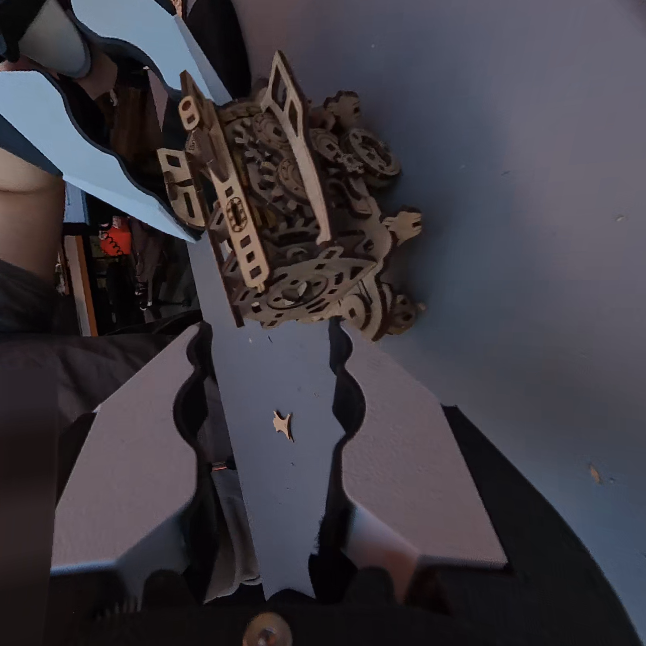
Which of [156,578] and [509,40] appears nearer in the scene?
[156,578]

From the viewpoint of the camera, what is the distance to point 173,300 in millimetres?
3053

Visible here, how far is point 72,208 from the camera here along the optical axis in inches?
31.45

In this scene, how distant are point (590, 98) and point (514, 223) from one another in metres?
0.04

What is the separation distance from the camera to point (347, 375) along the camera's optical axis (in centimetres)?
10.4

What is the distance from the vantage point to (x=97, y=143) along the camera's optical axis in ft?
0.57

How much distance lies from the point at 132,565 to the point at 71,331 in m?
2.32

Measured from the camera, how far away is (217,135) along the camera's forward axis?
0.15 m

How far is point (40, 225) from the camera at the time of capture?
42.3 cm

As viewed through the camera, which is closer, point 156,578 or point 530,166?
point 156,578

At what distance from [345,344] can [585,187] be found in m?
0.08

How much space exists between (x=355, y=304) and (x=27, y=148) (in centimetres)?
15.7

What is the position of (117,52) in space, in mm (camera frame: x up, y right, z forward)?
(117, -91, 178)

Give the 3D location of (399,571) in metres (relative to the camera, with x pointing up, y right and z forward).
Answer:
(-0.040, 0.012, 0.063)

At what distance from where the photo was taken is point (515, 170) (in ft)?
0.47

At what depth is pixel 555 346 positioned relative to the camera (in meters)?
0.14

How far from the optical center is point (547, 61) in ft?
0.44

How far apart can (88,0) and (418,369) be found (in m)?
0.20

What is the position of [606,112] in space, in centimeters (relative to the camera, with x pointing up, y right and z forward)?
(5.4, 7.4, 12.3)

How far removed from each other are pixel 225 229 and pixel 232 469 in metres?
0.34

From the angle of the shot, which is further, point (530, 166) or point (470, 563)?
point (530, 166)
